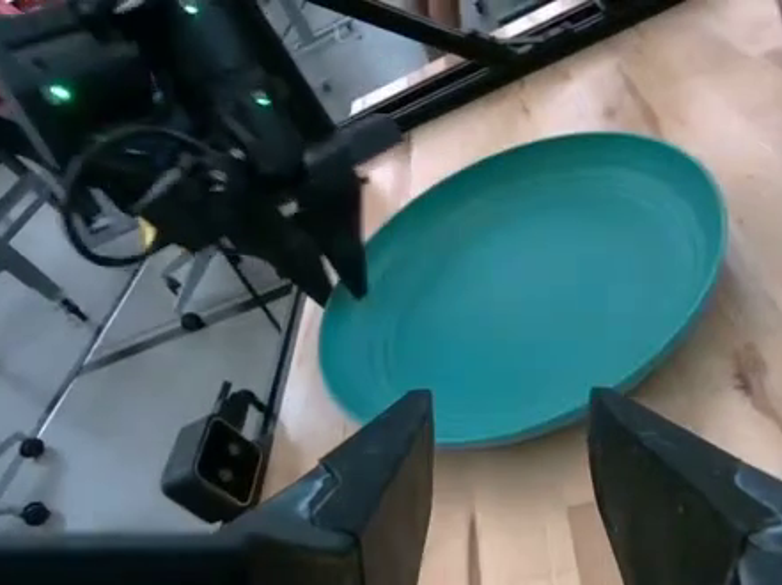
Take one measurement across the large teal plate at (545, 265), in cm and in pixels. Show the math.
Actual size ≈ 24.9 cm
Edges: (340, 403), (709, 177)
Apparent size = √((709 - 340)² + (403 - 177)²) = 433 px
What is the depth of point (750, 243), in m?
0.324
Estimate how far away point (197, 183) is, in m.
0.308
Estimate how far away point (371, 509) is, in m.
0.062
